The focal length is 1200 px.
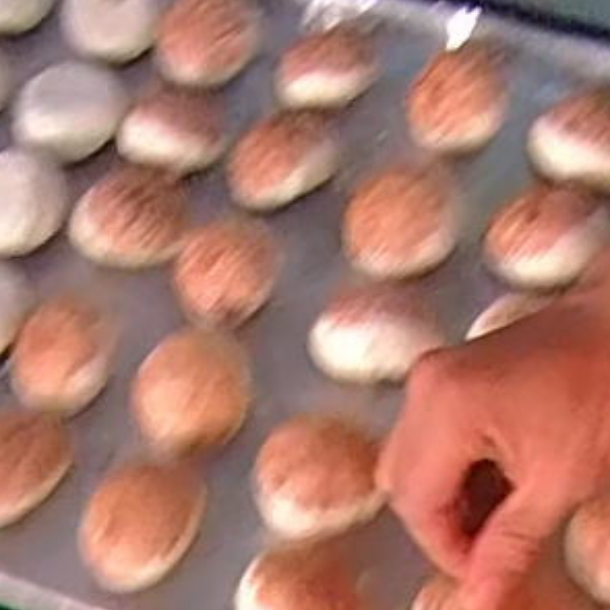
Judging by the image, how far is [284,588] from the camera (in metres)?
0.523

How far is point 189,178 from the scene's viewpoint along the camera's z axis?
68.4 centimetres

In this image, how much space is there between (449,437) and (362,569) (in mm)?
174

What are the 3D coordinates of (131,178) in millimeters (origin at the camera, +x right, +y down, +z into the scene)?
(-95, -68, 660)

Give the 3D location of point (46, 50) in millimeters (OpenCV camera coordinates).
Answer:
(-158, -154, 742)

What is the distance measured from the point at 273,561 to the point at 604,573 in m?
0.150

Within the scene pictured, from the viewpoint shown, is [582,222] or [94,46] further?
[94,46]

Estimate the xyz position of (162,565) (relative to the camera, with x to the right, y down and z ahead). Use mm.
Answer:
(-65, 119, 539)

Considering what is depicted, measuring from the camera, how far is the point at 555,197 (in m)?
0.641

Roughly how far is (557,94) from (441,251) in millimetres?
139

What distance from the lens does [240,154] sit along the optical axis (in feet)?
2.252

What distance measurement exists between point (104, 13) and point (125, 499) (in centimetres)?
33.3

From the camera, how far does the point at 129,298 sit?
0.647 meters

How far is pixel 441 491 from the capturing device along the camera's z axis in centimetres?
42.2

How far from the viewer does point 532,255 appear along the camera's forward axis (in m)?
0.639

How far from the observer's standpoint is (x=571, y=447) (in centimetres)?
42.7

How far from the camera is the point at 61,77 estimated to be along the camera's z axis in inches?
28.45

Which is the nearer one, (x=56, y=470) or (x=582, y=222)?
(x=56, y=470)

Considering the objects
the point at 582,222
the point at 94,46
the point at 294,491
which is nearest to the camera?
the point at 294,491

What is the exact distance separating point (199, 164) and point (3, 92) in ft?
0.455

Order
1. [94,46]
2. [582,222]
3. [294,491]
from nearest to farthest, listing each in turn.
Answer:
1. [294,491]
2. [582,222]
3. [94,46]

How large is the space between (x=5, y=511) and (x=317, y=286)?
8.99 inches

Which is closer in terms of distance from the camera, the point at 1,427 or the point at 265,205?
the point at 1,427
